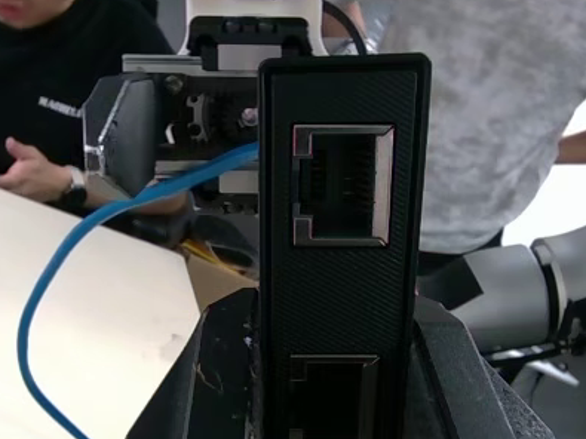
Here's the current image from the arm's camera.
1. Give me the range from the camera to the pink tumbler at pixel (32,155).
I don't see a pink tumbler.
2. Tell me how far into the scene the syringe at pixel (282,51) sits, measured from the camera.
I can't see the syringe here.
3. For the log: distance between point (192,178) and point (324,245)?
3.9 inches
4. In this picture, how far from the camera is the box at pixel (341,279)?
3.0 inches
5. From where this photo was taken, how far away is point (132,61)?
7.5 inches
